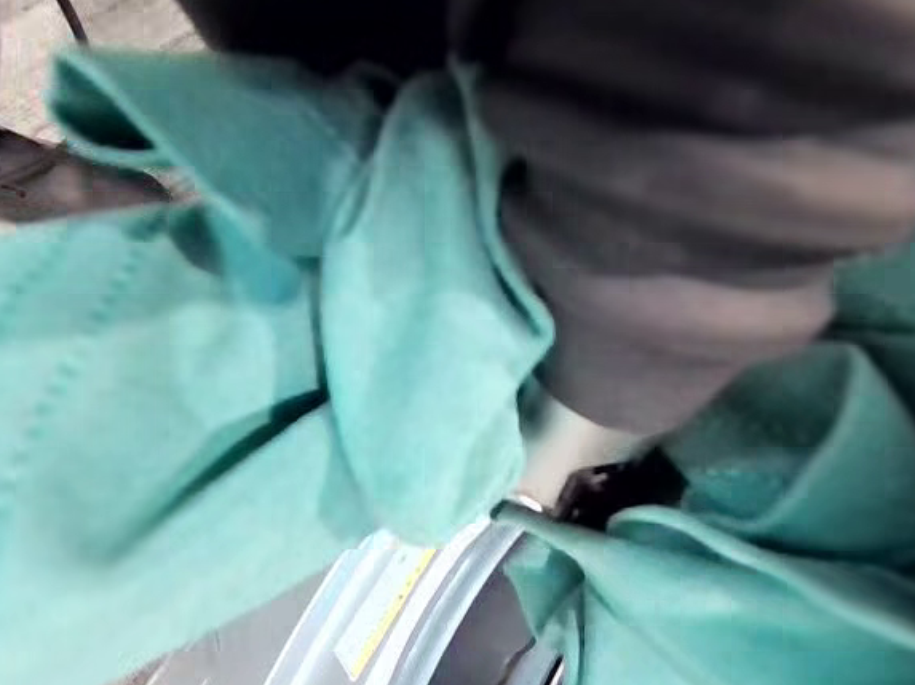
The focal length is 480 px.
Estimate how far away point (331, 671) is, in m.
0.211
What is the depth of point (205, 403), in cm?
6.5
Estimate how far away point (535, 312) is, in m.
0.068
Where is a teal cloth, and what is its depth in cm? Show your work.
Pixel: (237, 382)
Edges: (258, 59), (258, 604)
Apparent span = 604 − 59 = 545 px
True span ≈ 7.9 cm
Distance = focal length × true span ÷ apparent span = 480 × 7.9 ÷ 545 = 7.0 cm
